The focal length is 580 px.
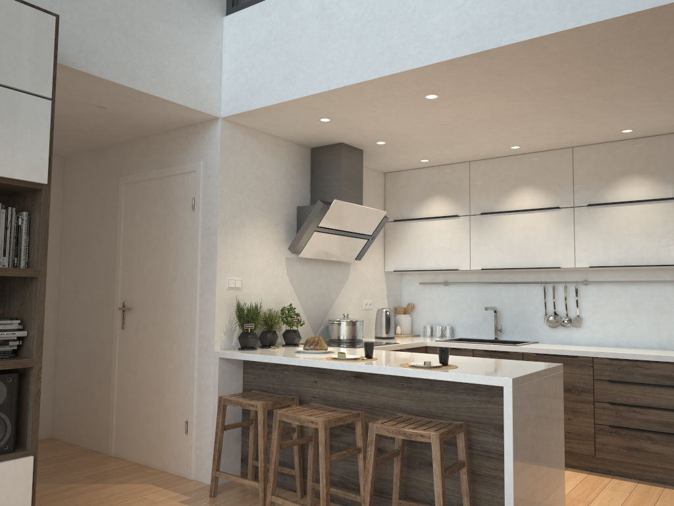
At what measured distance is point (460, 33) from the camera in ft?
9.52

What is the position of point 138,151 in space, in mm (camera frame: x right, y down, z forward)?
(-1517, -777, 4462)

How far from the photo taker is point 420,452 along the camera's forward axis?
3.12m

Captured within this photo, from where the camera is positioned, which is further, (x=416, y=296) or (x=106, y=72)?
(x=416, y=296)

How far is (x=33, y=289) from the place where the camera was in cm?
260

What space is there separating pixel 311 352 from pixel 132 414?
5.13 feet

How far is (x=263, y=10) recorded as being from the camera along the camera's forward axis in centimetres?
375

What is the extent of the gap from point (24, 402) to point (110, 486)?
136 cm

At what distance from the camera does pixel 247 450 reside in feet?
12.7

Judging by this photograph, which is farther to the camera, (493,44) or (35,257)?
(493,44)

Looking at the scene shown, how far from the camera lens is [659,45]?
274cm

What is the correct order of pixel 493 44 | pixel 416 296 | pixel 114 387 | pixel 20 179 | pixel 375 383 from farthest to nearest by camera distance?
1. pixel 416 296
2. pixel 114 387
3. pixel 375 383
4. pixel 493 44
5. pixel 20 179

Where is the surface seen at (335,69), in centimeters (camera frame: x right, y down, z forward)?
(-1, -106, 336)

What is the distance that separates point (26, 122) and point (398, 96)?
199cm

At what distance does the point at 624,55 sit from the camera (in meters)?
2.86

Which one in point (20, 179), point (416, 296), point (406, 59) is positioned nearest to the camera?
point (20, 179)

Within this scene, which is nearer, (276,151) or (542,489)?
(542,489)

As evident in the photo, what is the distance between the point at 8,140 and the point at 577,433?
12.9 ft

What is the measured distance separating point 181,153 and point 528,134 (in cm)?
251

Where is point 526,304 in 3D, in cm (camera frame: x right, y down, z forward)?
(163, 44, 501)

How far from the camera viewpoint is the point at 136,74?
134 inches

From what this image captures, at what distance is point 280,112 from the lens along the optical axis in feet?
12.5

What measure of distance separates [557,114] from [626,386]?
1896 mm
